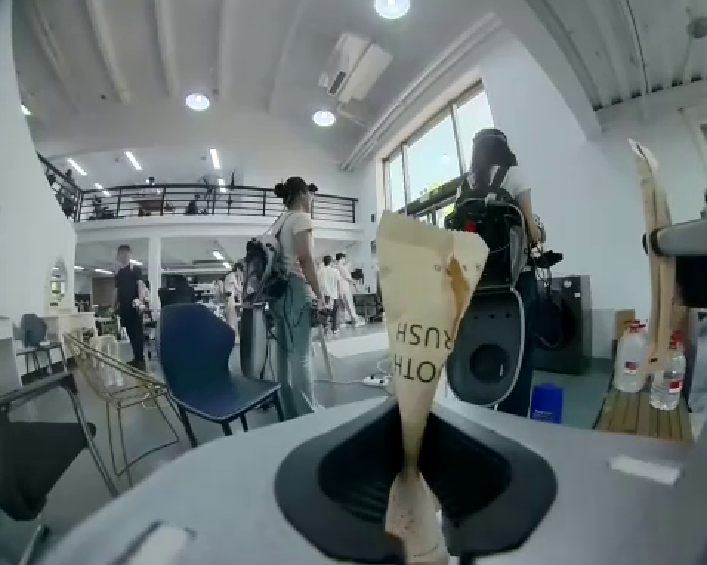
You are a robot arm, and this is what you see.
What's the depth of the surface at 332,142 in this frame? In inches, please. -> 238.2 inches
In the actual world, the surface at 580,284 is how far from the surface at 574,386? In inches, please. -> 32.1 inches
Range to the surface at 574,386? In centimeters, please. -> 105.8 centimeters
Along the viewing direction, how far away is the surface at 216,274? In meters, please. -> 5.903 meters
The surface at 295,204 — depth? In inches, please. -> 55.8 inches
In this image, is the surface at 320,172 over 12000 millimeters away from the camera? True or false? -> false
